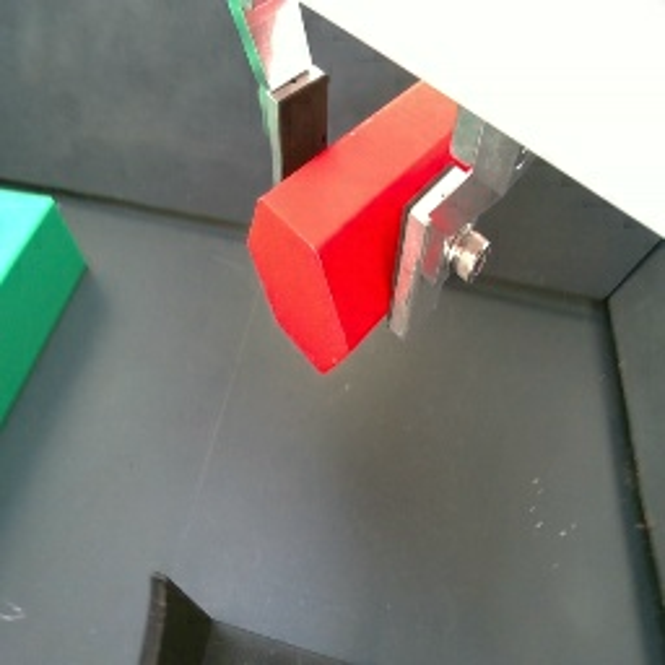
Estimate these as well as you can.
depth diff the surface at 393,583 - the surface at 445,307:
-8.3 centimetres
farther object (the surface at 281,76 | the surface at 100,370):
the surface at 100,370
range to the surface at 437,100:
15.3 centimetres
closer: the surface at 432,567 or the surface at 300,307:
the surface at 300,307
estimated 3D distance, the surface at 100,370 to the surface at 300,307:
20.5 centimetres
